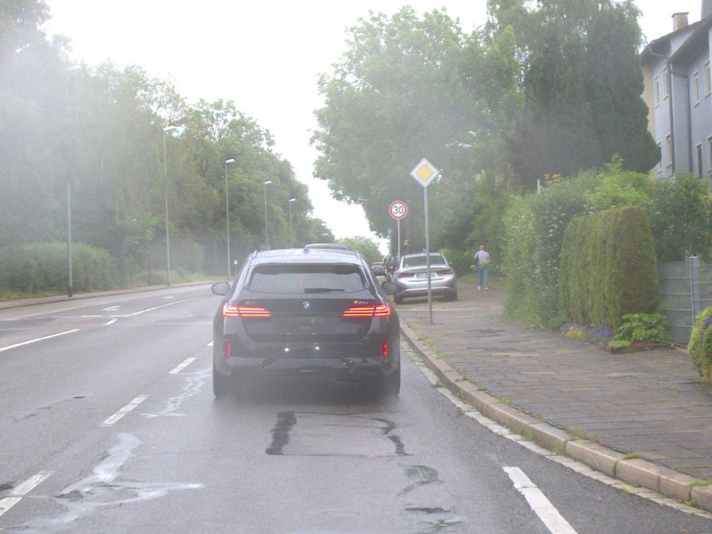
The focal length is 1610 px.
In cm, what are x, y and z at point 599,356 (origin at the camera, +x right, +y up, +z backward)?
(304, -111, -2020)

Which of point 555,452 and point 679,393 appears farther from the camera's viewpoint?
point 679,393

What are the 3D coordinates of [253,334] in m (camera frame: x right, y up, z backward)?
(-0.96, -0.63, -15.01)

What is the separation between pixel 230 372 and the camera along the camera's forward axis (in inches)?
594

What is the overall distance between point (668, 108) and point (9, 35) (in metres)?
26.9

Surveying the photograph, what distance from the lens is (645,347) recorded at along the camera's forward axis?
2047 centimetres

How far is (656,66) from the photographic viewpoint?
219ft

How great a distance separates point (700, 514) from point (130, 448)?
4697 mm

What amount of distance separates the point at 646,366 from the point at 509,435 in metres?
5.36

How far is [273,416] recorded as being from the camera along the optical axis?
1501 cm

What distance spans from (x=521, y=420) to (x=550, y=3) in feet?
224

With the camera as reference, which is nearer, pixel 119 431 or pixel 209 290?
pixel 119 431

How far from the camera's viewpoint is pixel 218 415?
15.0m

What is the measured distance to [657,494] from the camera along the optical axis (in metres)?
10.3

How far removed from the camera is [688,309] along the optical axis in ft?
68.1

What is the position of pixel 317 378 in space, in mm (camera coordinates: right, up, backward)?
(-358, -1033, -15029)

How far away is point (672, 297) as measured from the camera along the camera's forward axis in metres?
21.1

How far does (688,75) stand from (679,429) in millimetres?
51151

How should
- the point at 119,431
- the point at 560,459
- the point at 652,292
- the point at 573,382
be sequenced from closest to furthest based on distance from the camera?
1. the point at 560,459
2. the point at 119,431
3. the point at 573,382
4. the point at 652,292

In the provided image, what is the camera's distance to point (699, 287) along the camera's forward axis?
65.4ft

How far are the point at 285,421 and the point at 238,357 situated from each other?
730mm

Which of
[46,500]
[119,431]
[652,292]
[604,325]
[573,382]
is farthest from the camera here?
[604,325]

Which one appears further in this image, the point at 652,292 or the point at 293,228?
the point at 652,292
